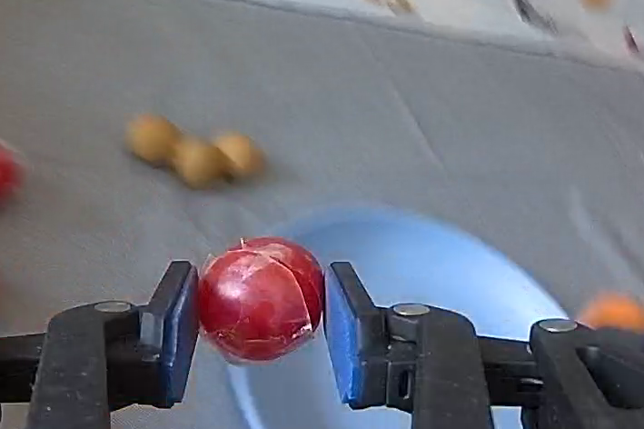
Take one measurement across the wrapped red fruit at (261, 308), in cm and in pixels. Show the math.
True size: about 2.7 cm
Edges: (261, 238), (261, 362)
Size in the image = 362 - 238 = 124 px
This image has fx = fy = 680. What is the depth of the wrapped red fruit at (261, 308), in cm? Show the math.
Distance from the camera = focal length * true size / size in the image = 680 * 2.7 / 124 = 14.8 cm
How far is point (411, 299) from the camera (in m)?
0.353
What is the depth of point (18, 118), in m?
0.365
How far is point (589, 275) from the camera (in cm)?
42.3
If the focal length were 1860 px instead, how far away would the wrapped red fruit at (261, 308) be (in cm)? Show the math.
Distance from the camera = focal length * true size / size in the image = 1860 * 2.7 / 124 = 40.5 cm
